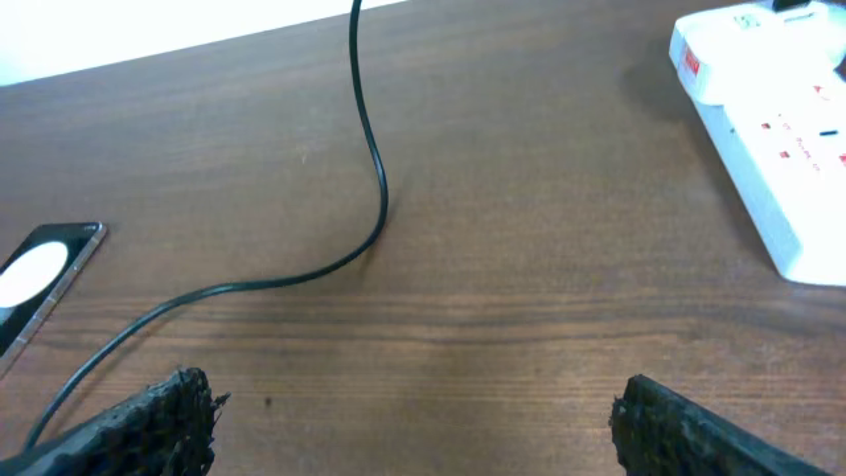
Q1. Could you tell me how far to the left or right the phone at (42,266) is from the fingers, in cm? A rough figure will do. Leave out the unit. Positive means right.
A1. -28

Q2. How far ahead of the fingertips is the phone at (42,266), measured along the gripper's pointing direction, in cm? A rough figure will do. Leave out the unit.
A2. 20

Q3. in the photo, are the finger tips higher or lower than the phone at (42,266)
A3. lower

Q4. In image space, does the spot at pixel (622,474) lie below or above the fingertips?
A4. below

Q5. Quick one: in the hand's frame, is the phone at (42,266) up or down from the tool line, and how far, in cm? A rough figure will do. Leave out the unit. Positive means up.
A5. -8

